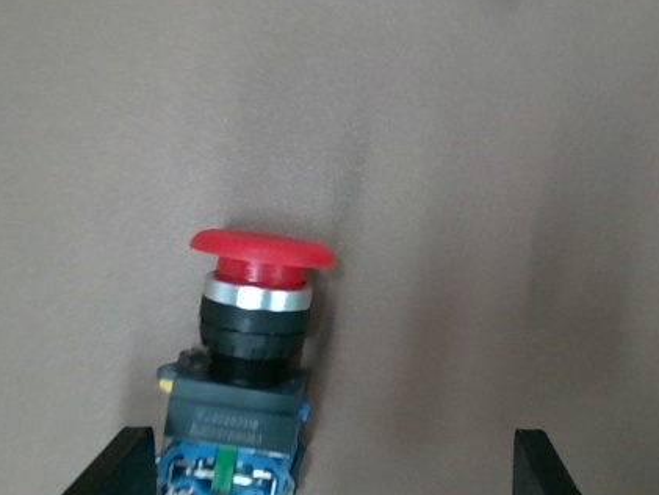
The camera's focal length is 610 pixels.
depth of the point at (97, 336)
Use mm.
194mm
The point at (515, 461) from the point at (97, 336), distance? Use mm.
128mm
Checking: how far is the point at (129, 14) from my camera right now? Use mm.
195mm
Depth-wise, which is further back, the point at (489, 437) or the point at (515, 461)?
The point at (489, 437)
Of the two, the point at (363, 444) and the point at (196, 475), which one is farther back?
The point at (363, 444)
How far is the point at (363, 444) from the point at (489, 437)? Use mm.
39mm
